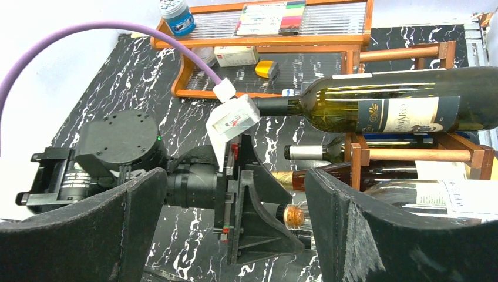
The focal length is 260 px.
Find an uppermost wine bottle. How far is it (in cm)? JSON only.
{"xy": [440, 99], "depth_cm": 27.2}
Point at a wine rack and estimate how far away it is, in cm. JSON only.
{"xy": [455, 149], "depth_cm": 27.8}
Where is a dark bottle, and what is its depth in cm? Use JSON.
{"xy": [329, 152], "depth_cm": 44.2}
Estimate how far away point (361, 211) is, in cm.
8.1
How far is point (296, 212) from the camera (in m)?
0.294
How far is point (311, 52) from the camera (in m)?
0.679
